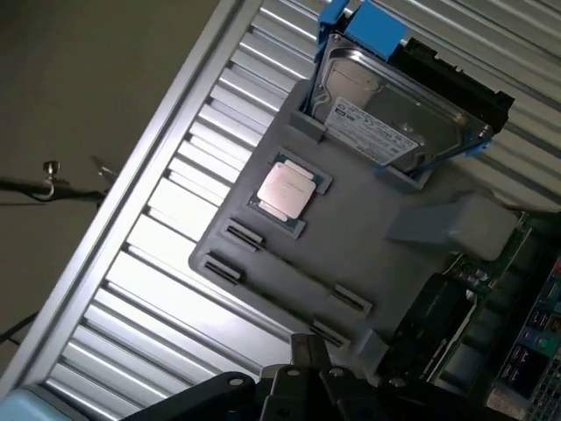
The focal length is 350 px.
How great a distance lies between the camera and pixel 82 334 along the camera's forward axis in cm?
32.1

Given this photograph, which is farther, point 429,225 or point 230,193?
point 230,193

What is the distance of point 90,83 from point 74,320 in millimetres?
1174

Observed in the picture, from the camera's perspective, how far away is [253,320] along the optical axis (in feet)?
1.062

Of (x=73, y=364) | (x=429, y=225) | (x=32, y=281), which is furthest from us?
(x=32, y=281)

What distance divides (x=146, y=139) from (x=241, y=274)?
156mm

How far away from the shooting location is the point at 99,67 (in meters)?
1.228

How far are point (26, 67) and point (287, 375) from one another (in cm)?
157.5

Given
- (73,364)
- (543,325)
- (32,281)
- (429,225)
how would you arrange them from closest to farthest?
(429,225), (543,325), (73,364), (32,281)

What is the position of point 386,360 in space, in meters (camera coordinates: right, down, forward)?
(0.086, 0.117, 0.276)

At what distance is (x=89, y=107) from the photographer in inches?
48.00

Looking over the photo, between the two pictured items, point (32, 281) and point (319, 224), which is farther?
point (32, 281)

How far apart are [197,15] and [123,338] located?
4.066ft

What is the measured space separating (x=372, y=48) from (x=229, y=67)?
20.2cm

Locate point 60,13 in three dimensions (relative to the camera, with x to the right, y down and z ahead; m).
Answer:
(-0.800, -0.735, 1.247)

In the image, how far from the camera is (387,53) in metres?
0.167

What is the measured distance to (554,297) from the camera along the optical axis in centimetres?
29.2

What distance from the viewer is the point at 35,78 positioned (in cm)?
123.6

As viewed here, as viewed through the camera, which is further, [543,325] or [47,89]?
[47,89]

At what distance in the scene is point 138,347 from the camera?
32.2cm

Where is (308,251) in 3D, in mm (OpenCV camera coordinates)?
(27, 33, 315)

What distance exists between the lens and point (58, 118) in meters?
1.223

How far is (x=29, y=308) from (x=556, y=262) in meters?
1.469
